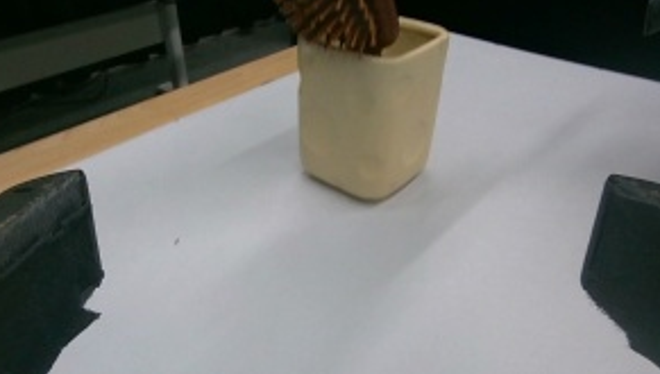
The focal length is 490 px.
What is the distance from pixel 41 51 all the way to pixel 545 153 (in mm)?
1621

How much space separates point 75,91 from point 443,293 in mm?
2138

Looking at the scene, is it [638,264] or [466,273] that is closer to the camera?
[638,264]

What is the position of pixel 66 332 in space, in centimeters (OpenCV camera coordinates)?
(-4.3, 2.4, 7.7)

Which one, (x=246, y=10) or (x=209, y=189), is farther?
(x=246, y=10)

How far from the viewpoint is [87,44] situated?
164.5 cm

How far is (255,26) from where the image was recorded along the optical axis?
2.67 meters

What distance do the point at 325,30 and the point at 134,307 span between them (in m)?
0.20

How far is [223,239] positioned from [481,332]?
0.17m

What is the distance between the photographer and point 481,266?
315 mm

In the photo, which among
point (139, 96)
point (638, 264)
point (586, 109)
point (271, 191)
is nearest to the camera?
point (638, 264)

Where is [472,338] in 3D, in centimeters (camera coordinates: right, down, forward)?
(7.7, 8.3, 26.8)

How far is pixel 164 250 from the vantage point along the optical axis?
0.32 m

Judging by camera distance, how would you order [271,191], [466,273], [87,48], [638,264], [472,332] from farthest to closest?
[87,48] → [271,191] → [466,273] → [472,332] → [638,264]

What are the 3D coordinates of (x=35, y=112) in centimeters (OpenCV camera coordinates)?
(-115.6, -29.3, 188.0)

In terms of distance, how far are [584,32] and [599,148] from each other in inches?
23.52

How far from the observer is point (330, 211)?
357 millimetres

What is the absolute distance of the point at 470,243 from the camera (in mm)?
332

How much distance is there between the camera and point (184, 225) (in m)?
0.34

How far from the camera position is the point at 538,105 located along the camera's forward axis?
50.6 cm

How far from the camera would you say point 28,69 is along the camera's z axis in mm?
1539
